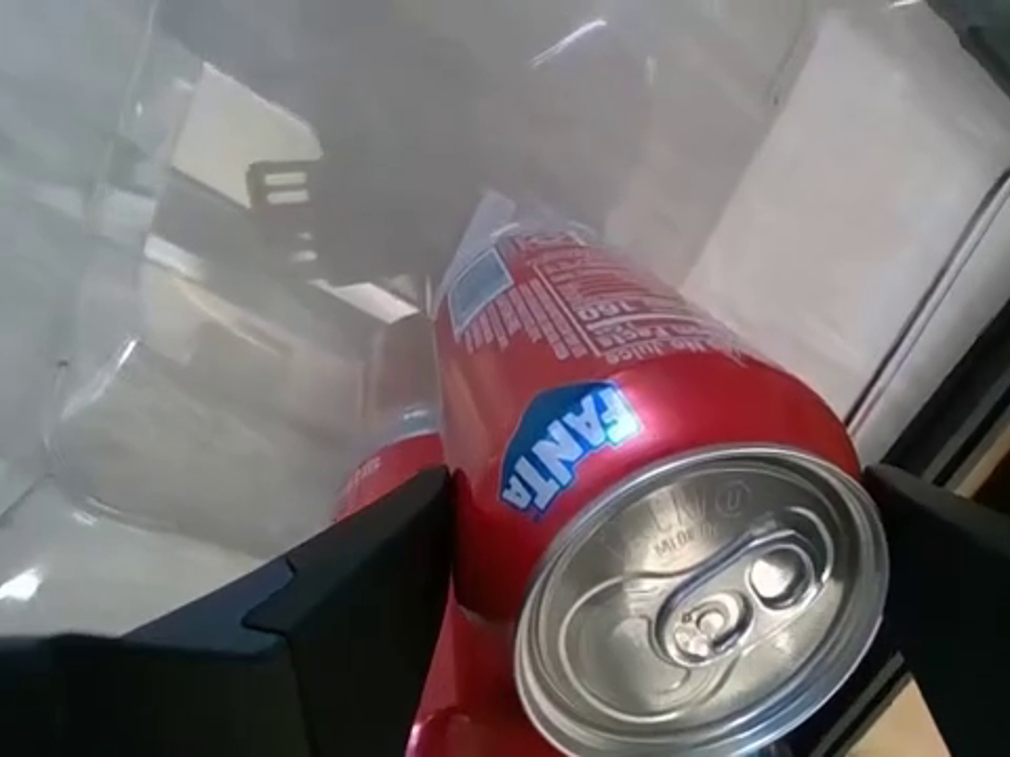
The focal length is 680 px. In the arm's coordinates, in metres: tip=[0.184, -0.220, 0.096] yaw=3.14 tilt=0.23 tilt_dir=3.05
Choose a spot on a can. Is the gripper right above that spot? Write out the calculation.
Can: pixel (670, 556)
Going straight down, the gripper lands at: (668, 494)
Offset right in the picture ≈ -0.007 m
Offset up in the picture ≈ 0.004 m
Picture right, in the arm's axes = (cos(yaw), sin(yaw)) = (cos(3.14), sin(3.14)) = (-1.000, 0.002)
Picture up, in the arm's axes = (-sin(yaw), cos(yaw)) = (-0.002, -1.000)
Move = offset right × picture right + offset up × picture up = -0.007 × (-1.000, 0.002) + 0.004 × (-0.002, -1.000) = (0.007, -0.004) m
Target = tip + move = (0.184, -0.220) + (0.007, -0.004) = (0.191, -0.224) m
Distance to move = √(0.007² + (-0.004)²) = 0.008 m
Lined up (within 0.02 m)? 0.008 < 0.02, so yes
